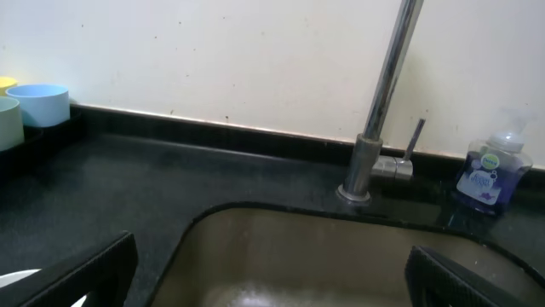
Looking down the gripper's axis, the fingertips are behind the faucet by 214 mm.
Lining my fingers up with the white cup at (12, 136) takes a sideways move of 342 mm left.
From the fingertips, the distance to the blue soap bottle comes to 372 mm.
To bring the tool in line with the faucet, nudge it right.
